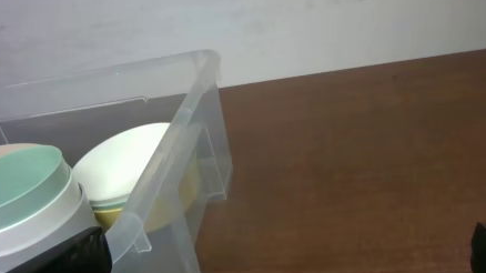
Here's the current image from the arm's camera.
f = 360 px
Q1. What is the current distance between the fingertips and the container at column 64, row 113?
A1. 43.1 cm.

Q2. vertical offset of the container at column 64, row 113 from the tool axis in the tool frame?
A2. 10.9 cm down.

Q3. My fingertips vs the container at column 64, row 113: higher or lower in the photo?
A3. Lower.

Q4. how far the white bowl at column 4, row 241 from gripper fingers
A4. 25.3 cm.

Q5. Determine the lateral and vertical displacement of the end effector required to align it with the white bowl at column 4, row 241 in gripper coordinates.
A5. 19.4 cm to the left / 11.3 cm down.

